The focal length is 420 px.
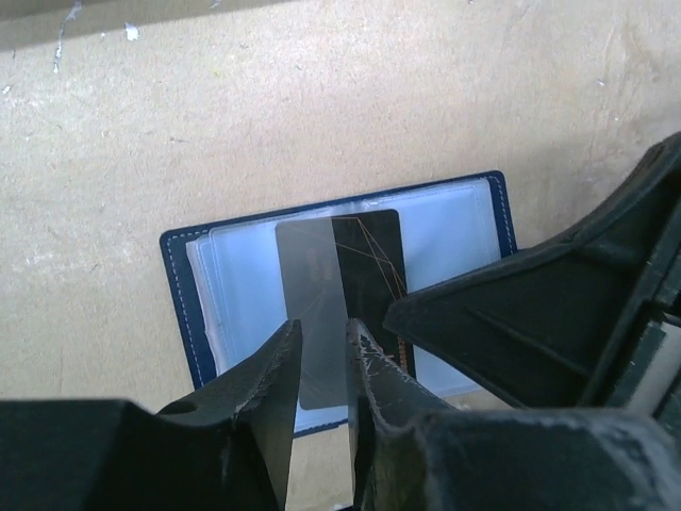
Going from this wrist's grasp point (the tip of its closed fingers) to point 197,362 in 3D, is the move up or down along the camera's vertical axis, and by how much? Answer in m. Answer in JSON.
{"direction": "down", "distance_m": 0.020}

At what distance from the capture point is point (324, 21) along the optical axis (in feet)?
0.60

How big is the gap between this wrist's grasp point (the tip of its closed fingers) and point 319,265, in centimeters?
4.2

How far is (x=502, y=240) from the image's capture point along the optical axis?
0.659ft

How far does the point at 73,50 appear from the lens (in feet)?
0.54

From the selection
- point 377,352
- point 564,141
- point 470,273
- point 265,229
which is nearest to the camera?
point 377,352

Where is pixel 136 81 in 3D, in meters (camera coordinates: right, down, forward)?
(-0.087, -0.074, 0.171)

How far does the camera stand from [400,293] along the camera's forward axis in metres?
0.19

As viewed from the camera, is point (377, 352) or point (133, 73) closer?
point (377, 352)

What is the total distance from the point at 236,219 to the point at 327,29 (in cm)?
9.4

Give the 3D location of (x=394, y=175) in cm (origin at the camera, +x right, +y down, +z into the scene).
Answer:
(2.3, -3.9, 19.3)

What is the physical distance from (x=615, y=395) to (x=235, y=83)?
18.2 cm

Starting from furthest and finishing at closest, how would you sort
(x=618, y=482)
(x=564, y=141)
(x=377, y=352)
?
(x=564, y=141), (x=377, y=352), (x=618, y=482)

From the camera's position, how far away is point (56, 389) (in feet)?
0.56

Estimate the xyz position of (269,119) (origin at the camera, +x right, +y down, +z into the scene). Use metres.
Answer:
(-0.033, -0.061, 0.182)

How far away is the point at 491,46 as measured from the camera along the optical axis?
7.81 inches

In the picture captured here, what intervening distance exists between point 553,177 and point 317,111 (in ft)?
0.40

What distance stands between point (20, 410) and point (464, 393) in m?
0.20

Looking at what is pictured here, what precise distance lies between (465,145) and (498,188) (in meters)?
0.03

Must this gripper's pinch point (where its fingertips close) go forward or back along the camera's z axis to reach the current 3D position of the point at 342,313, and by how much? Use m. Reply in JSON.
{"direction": "forward", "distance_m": 0.038}

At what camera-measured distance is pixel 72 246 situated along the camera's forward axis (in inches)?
6.69

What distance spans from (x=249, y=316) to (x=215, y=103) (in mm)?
93

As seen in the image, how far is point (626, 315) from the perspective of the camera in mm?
123

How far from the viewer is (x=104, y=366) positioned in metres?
0.17

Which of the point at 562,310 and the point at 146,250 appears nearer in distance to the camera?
the point at 562,310

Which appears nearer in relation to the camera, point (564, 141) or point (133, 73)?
point (133, 73)

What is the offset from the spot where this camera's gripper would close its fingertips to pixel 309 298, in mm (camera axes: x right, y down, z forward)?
(-8, -7, 36)
